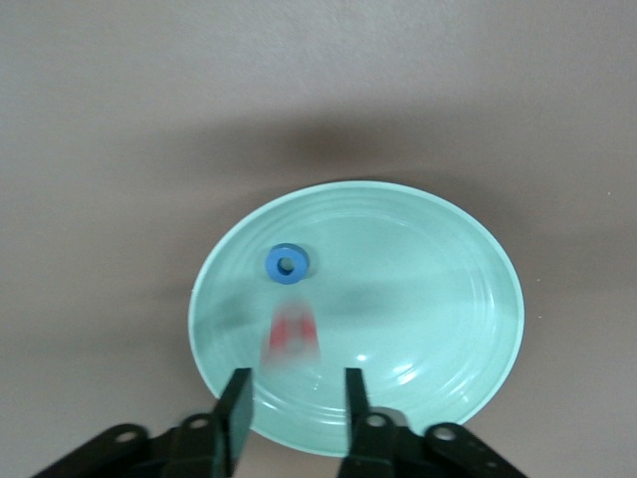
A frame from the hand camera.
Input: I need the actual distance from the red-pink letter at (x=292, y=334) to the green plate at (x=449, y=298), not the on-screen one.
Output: about 0.103 meters
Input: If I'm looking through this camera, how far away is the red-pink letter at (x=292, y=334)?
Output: about 0.254 meters
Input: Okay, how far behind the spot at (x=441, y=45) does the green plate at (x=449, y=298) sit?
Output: about 0.051 meters
